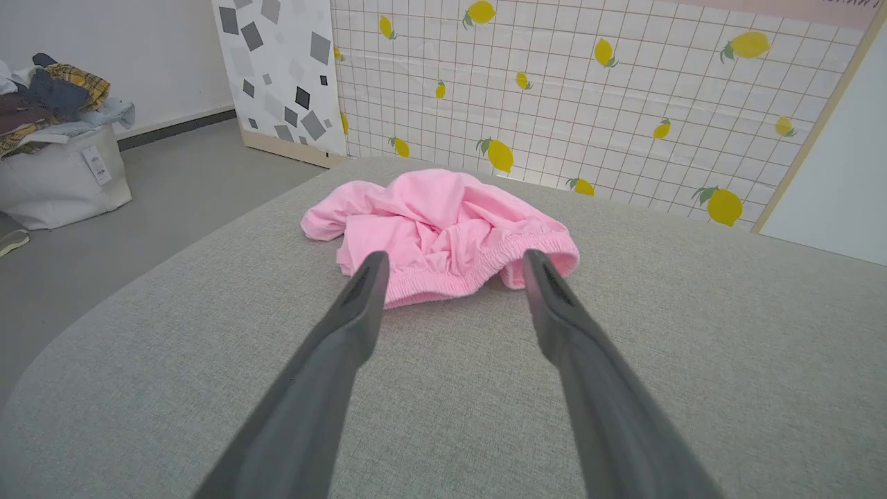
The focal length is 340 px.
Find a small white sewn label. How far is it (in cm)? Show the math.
Position in the image: (91, 153)
Edges: (87, 147), (106, 182)
Apparent size = √((106 - 87)² + (182 - 147)²) = 40 px
Actual size ≈ 10.0 cm
Depth = focal length · actual size / apparent size = 340 · 10.0 / 40 = 85.0 cm
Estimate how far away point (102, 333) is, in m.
0.243
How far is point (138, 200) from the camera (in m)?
1.030
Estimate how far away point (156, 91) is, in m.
1.317
